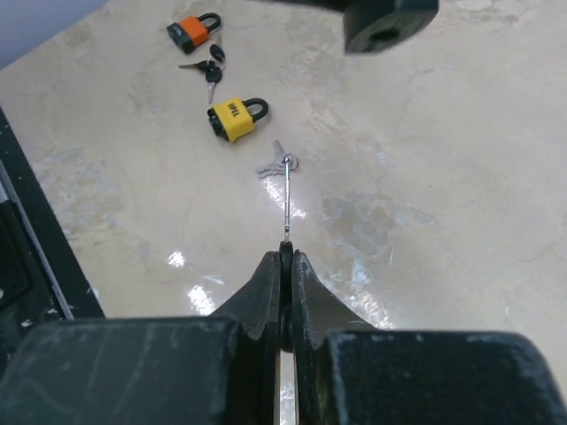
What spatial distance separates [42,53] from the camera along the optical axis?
1.719 ft

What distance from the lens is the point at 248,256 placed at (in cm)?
37.3

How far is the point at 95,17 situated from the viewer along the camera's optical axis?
536mm

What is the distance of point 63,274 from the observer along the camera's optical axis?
0.397 metres

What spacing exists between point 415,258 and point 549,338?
0.133 meters

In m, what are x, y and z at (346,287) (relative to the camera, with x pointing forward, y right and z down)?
(0.348, 0.056, 0.069)

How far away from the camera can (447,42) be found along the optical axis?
0.431m

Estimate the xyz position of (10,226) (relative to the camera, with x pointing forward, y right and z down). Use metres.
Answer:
(0.421, -0.343, 0.010)

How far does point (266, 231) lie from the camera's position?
37.9cm

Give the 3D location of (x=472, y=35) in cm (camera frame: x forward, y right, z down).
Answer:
(42.9, 22.7, -22.7)

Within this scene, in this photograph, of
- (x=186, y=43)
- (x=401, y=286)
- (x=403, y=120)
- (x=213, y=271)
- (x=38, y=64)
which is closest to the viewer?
(x=401, y=286)

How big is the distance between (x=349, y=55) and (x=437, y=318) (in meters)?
0.331

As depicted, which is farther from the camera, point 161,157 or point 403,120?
point 161,157

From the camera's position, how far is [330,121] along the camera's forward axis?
41.4 centimetres

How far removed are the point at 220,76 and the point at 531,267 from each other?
417 mm

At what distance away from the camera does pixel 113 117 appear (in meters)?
0.463

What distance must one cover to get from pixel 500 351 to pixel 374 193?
13.96 inches

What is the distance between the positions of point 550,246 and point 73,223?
52.2cm

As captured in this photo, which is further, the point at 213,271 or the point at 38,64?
the point at 38,64

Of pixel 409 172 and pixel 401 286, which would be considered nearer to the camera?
pixel 401 286

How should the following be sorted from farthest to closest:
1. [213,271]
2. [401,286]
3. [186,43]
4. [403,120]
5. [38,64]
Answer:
1. [38,64]
2. [186,43]
3. [403,120]
4. [213,271]
5. [401,286]

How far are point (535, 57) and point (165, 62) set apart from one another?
47.2 centimetres

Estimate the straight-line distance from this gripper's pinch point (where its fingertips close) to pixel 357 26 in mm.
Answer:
102

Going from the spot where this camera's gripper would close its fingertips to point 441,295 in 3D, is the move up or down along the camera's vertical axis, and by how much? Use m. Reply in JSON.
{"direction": "down", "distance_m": 0.056}

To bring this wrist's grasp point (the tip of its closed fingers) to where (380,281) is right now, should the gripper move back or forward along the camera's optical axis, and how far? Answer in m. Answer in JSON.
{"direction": "forward", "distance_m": 0.196}

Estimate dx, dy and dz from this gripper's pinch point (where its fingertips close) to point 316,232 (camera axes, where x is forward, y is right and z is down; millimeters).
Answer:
(222, 29, -3)

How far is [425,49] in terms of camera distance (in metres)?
0.432
